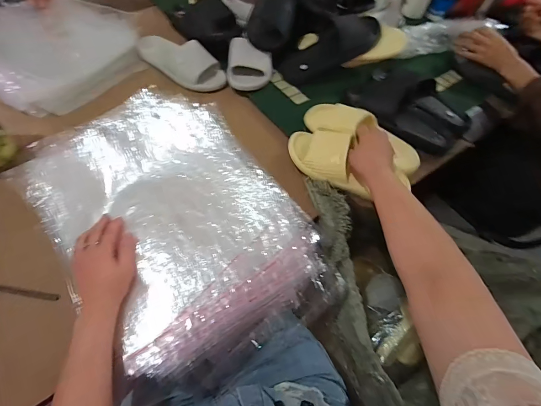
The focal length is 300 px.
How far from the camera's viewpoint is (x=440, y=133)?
0.74 m

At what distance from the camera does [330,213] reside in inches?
23.52

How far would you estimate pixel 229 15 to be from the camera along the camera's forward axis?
2.455 feet

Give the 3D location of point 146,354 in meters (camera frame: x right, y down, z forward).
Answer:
(-0.169, 0.206, 0.399)

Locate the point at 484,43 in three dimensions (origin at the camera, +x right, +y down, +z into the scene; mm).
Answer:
(541, -407, 830)

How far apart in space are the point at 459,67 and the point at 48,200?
106.0 centimetres

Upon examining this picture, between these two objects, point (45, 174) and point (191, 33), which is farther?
point (191, 33)

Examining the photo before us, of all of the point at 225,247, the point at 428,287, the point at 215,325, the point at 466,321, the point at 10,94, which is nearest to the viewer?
the point at 466,321

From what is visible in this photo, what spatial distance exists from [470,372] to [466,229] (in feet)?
2.56

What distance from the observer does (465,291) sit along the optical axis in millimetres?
366

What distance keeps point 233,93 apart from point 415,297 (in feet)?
1.90

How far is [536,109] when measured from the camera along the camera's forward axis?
788 millimetres

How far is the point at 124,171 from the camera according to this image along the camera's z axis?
1.769 ft

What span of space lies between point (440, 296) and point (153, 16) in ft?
3.14

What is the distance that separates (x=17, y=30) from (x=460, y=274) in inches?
42.37

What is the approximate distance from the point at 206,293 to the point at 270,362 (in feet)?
0.57

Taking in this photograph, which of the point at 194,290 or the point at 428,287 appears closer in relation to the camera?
the point at 428,287

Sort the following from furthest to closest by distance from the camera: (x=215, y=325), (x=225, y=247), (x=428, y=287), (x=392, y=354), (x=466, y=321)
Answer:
(x=392, y=354) → (x=225, y=247) → (x=215, y=325) → (x=428, y=287) → (x=466, y=321)

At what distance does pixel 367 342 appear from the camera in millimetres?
625

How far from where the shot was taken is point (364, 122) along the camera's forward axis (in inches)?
24.20

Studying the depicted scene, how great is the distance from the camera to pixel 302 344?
0.56 metres

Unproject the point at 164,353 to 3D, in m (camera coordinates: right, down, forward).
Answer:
(-0.147, 0.208, 0.406)

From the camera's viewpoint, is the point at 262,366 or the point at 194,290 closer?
the point at 194,290
